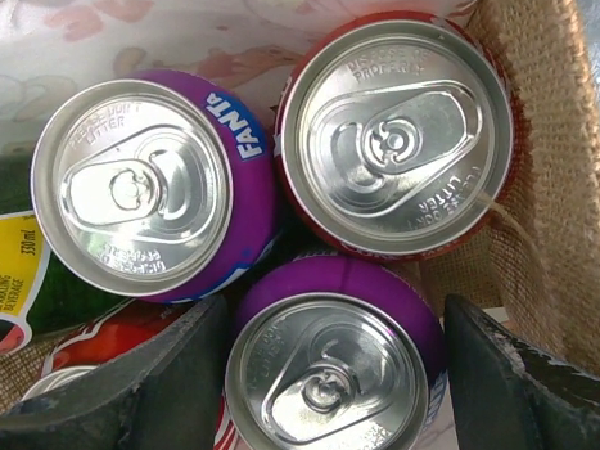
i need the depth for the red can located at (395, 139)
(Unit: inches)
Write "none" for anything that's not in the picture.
4.6 inches or so.
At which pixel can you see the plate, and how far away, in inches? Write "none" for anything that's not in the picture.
none
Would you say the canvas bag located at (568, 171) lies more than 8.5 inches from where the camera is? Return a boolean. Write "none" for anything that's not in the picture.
false
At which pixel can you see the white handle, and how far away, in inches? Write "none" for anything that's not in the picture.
none
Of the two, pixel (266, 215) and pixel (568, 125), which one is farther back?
Pixel (266, 215), it's more distant.
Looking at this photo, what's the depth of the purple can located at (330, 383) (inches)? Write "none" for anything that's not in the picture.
It's roughly 5.0 inches from the lens.
